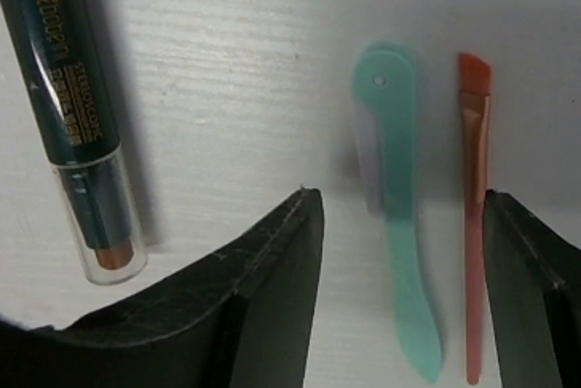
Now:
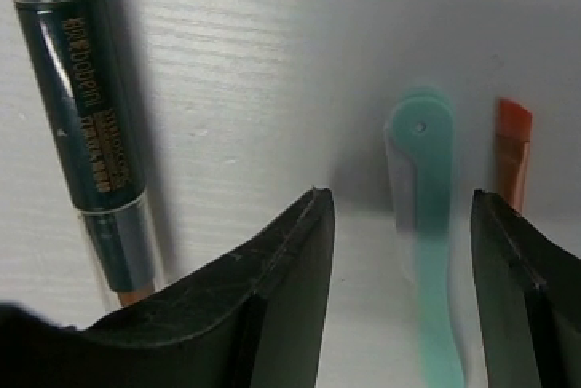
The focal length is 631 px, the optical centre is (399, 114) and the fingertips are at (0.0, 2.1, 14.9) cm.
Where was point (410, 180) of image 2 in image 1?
[373, 134]
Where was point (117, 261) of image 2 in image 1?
[91, 216]
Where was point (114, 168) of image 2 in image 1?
[85, 122]
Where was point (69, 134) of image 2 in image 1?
[40, 87]
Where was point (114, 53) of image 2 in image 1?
[84, 11]
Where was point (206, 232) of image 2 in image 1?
[181, 193]
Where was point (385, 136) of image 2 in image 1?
[347, 90]
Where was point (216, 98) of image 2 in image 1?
[185, 57]
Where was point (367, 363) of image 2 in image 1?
[342, 329]
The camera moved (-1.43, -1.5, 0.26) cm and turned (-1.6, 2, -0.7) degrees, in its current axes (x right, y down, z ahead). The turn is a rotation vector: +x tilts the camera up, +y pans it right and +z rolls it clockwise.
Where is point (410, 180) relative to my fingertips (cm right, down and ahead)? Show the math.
Match in image 1: (373, 134)
Lens distortion: small
Without the rotation = (373, 134) rotated by (1.6, -2, 0.7) degrees = (351, 116)
Shift in y = 116 - 180 = -64 px
Pixels from centre = 116 - 114 = 2 px
Depth = (focal length * move down - pixels from centre * move ahead) / shift = (631 * (-1.5) - 2 * 0.26) / (-64) = (-946.5 - 0.52) / (-64) = -947.02 / (-64) = 14.8 cm
Right of the camera = (x - centre x) * depth / focal length = (410 - 399) * 14.8 / 631 = 0.3 cm
Down from the camera = (y - centre y) * depth / focal length = (180 - 114) * 14.8 / 631 = 1.5 cm
From the fingertips = (right, down, depth) - fingertips = (0.3, 1.5, 14.8) - (0.0, 2.1, 14.9) = (0.3, -0.6, -0.1) cm
Between the fingers? yes
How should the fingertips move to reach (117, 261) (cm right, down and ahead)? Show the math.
Match in image 1: (91, 216)
Lens distortion: small
Without the rotation = (91, 216) rotated by (1.6, -2, 0.7) degrees = (63, 196)
Shift in y = 196 - 261 = -65 px
Pixels from centre = 196 - 114 = 82 px
Depth = (focal length * move down - pixels from centre * move ahead) / shift = (631 * (-1.5) - 82 * 0.26) / (-65) = (-946.5 - 21.32) / (-65) = -967.82 / (-65) = 14.9 cm
Right of the camera = (x - centre x) * depth / focal length = (117 - 399) * 14.9 / 631 = -6.7 cm
Down from the camera = (y - centre y) * depth / focal length = (261 - 114) * 14.9 / 631 = 3.5 cm
From the fingertips = (right, down, depth) - fingertips = (-6.7, 3.5, 14.9) - (0.0, 2.1, 14.9) = (-6.7, 1.4, 0.0) cm
Between the fingers? no
